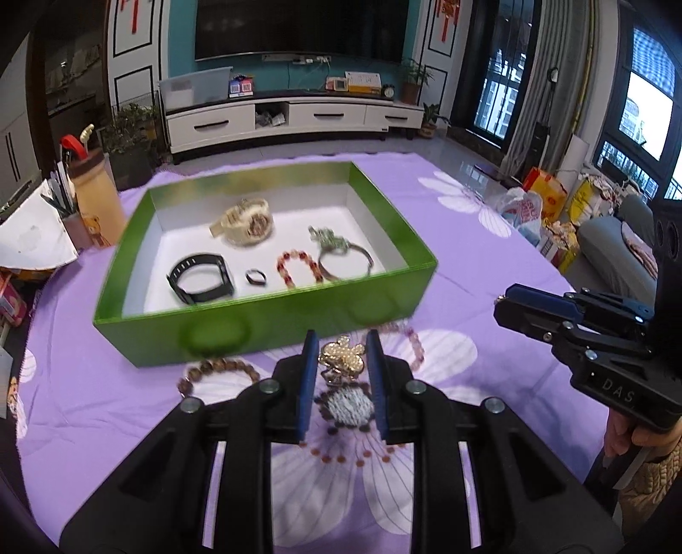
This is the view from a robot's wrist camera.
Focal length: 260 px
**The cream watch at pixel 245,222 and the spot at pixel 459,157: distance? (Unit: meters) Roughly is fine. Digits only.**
2.40

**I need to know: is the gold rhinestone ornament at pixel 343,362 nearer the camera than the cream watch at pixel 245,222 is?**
yes

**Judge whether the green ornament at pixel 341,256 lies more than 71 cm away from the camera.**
no

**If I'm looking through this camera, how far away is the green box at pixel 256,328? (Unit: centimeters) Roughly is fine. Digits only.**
18

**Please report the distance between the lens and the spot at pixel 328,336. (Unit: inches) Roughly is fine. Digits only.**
9

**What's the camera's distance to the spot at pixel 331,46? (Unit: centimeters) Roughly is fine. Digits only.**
147

